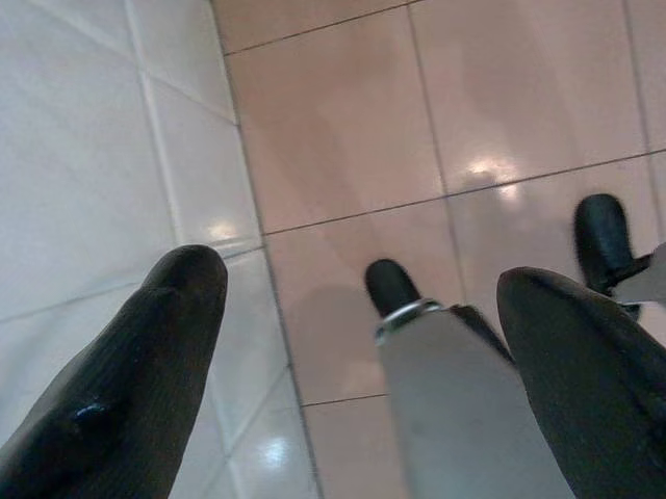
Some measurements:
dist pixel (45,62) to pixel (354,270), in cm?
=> 47.1 centimetres
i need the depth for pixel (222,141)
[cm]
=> 58.0 centimetres
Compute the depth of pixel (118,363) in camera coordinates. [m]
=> 0.061 metres
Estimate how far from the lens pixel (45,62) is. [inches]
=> 10.9 inches
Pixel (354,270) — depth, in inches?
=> 26.1 inches
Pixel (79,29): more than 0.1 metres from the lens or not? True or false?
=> true
